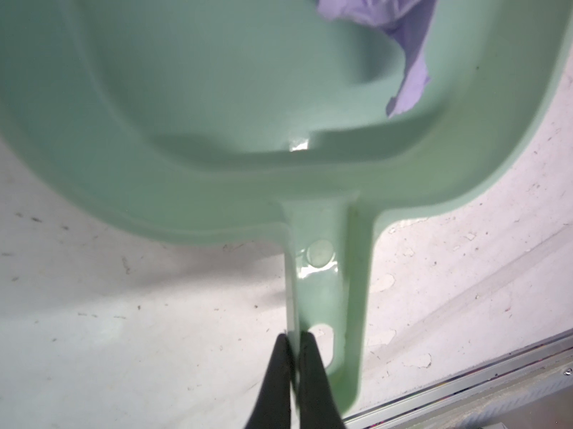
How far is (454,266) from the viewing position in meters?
0.142

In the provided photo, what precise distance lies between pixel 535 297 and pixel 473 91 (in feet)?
0.632

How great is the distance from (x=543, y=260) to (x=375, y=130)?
175mm

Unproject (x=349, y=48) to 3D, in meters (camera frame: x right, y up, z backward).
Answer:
(0.019, 0.047, -0.071)

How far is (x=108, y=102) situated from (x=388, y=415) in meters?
0.292

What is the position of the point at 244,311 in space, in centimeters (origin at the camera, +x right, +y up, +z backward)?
(-2.1, -4.5, -12.1)

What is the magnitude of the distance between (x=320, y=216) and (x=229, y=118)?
4.1 centimetres

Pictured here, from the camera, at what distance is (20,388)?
4.45 inches

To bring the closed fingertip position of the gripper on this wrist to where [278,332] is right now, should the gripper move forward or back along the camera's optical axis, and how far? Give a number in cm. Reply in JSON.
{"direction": "forward", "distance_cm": 3.9}

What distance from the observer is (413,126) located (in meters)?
0.088

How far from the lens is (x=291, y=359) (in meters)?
0.080

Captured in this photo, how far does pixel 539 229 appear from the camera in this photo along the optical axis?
145mm

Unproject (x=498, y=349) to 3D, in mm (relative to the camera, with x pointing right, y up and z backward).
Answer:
(187, -111, -206)

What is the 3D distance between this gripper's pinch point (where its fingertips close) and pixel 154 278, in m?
0.064

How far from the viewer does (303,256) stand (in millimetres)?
80

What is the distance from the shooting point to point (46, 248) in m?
0.089

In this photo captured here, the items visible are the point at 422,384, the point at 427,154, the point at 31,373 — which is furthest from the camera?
the point at 422,384

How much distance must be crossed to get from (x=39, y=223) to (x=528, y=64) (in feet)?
0.537

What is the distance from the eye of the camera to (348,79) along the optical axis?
0.076 meters

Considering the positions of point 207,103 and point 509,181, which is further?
point 509,181

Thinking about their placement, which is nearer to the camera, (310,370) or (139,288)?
(310,370)

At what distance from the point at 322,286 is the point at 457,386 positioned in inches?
9.77

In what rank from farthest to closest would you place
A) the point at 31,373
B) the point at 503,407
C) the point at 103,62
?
the point at 503,407 → the point at 31,373 → the point at 103,62

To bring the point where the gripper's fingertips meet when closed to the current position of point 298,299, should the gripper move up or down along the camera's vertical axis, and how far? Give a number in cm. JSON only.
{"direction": "up", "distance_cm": 2.3}

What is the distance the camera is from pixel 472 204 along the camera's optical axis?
0.403 feet

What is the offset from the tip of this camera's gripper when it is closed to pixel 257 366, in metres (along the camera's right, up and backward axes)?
(-0.020, -0.033, -0.047)

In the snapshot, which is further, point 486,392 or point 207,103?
point 486,392
